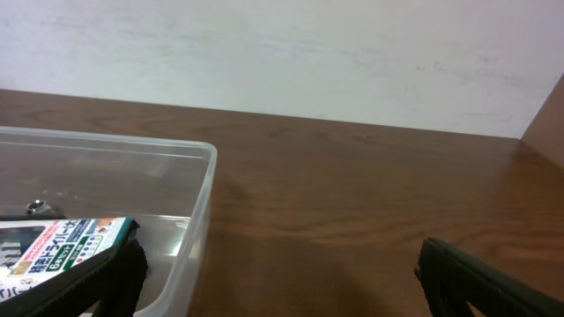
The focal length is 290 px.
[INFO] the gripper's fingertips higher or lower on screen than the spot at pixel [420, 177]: lower
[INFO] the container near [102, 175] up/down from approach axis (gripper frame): 74 mm down
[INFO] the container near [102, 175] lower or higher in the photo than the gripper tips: higher
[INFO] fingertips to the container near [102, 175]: 285 mm
